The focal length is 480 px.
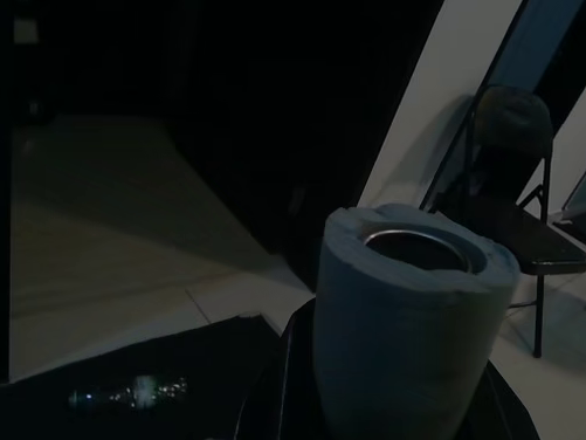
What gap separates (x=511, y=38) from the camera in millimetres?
1114

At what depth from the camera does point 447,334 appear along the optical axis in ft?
0.190

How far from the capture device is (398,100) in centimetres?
101.6

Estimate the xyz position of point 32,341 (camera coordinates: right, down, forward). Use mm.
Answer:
(-477, 222, 895)

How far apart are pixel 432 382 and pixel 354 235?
0.076ft

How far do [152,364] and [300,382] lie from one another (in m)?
0.926

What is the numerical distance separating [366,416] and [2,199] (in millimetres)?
710

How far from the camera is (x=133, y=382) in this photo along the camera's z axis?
2.762 feet

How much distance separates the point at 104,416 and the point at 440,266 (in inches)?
33.97

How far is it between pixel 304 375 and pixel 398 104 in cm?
102.0

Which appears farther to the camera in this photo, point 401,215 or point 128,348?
point 128,348

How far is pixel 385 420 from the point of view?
6.2cm

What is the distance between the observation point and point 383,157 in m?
1.114

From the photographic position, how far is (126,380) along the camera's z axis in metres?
0.867

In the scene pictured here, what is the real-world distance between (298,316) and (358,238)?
0.020 m

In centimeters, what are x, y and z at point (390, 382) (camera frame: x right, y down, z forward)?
(1.3, 2.1, 6.0)

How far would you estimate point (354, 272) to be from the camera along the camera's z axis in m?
0.059

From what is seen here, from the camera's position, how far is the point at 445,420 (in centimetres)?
6.4

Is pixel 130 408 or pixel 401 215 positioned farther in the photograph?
pixel 130 408

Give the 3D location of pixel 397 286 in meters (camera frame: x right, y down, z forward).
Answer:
(0.013, 0.008, 0.056)
